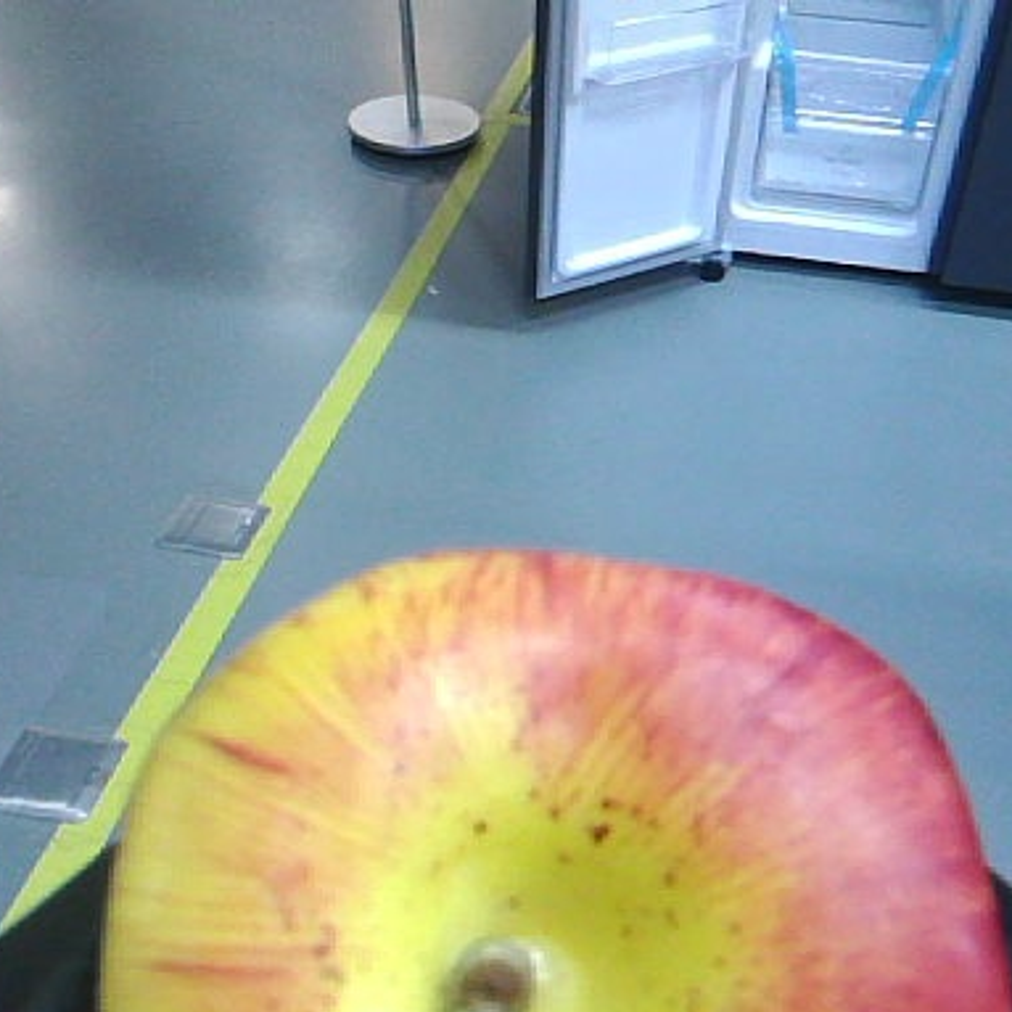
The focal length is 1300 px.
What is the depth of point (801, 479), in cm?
190.1
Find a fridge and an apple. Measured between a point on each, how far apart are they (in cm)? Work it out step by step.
Fridge: at (706, 130), depth ≈ 217.2 cm
Apple: at (556, 912), depth ≈ 8.9 cm
Offset in the image plane ≈ 83.8 cm
Depth offset = 217.2 - 8.9 = 208.3 cm
Total distance = √(offset in the image plane² + depth offset²) = √(83.8² + 208.3²) = 224.5 cm
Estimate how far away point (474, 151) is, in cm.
277.9
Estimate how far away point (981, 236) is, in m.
2.23
